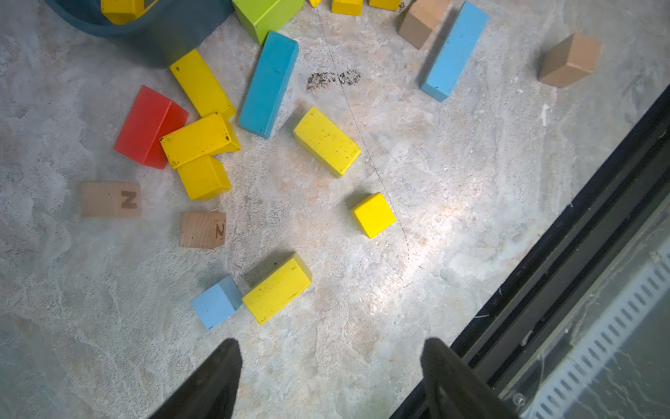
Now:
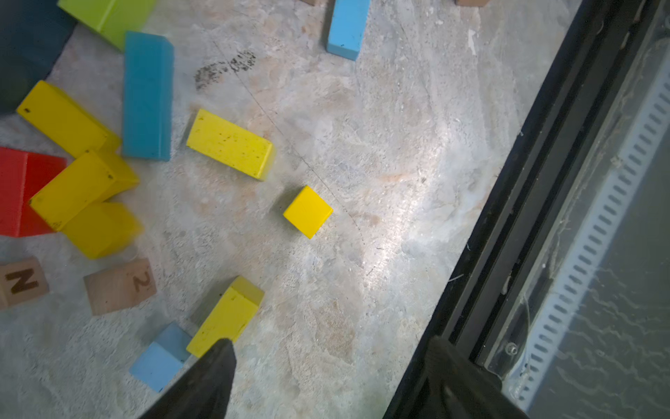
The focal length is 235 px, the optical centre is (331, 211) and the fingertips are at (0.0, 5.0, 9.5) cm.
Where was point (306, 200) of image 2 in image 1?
[375, 206]
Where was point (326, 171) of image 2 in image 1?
[392, 186]
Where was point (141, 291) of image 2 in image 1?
[217, 239]
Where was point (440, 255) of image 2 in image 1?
[473, 290]
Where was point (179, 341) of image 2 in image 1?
[234, 291]
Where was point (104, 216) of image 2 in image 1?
[211, 168]
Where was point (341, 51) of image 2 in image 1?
[432, 91]
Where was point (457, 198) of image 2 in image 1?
[500, 244]
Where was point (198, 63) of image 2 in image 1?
[314, 69]
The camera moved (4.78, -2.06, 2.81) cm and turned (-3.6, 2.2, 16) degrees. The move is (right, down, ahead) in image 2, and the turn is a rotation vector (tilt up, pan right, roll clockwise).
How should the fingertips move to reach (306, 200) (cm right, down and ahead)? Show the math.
Same point in image 1: (375, 206)
Lens distortion: small
With the camera's turn undone = (375, 206) rotated by (3.6, -2.2, -16) degrees = (361, 181)
Shift in x = 361 - 306 = 55 px
Pixels from centre = 361 - 331 = 30 px
Depth = (focal length * move right - pixels from centre * move ahead) / shift = (235 * 4.78 - 30 * 2.81) / 55 = (1123.3 - 84.3) / 55 = 1039 / 55 = 18.9 cm
Right of the camera = (x - centre x) * depth / focal length = (306 - 331) * 18.9 / 235 = -2.0 cm
Down from the camera = (y - centre y) * depth / focal length = (200 - 211) * 18.9 / 235 = -0.9 cm
From the fingertips = (right, down, depth) - fingertips = (-2.0, -0.9, 18.9) - (0.0, 5.0, 9.5) = (-2.0, -5.9, 9.4) cm
Between the fingers? no
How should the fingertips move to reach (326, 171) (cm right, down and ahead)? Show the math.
Same point in image 1: (392, 186)
Lens distortion: small
With the camera's turn undone = (392, 186) rotated by (3.6, -2.2, -16) degrees = (372, 157)
Shift in x = 372 - 326 = 46 px
Pixels from centre = 372 - 331 = 41 px
Depth = (focal length * move right - pixels from centre * move ahead) / shift = (235 * 4.78 - 41 * 2.81) / 46 = (1123.3 - 115.21) / 46 = 1008.09 / 46 = 21.9 cm
Right of the camera ~ -0.5 cm
Down from the camera ~ -3.4 cm
From the fingertips = (right, down, depth) - fingertips = (-0.5, -3.4, 21.9) - (0.0, 5.0, 9.5) = (-0.5, -8.4, 12.4) cm
Between the fingers? no
